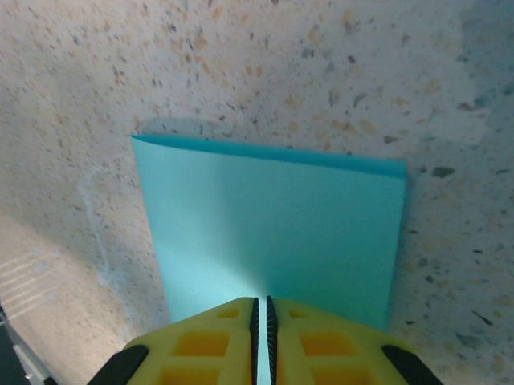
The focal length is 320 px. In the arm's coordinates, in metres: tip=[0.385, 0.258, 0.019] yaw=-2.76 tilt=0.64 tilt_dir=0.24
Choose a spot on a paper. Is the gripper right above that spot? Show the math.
Paper: pixel (252, 220)
Where the gripper would land: (278, 297)
Error right in the picture: about -0.008 m
Error up in the picture: about 0.025 m
Picture right, in the arm's axes = (cos(yaw), sin(yaw)) = (cos(-2.76), sin(-2.76)) = (-0.928, -0.372)
Picture up, in the arm's axes = (-sin(yaw), cos(yaw)) = (0.372, -0.928)
Move = error right * picture right + error up * picture up = -0.008 * (-0.928, -0.372) + 0.025 * (0.372, -0.928) = (0.017, -0.020) m
New position = tip + move = (0.385, 0.258) + (0.017, -0.020) = (0.402, 0.238) m
Distance to move = sqrt(0.017^2 + (-0.020)^2) = 0.026 m
Lined up (within 0.02 m)? 0.026 >= 0.02, so no
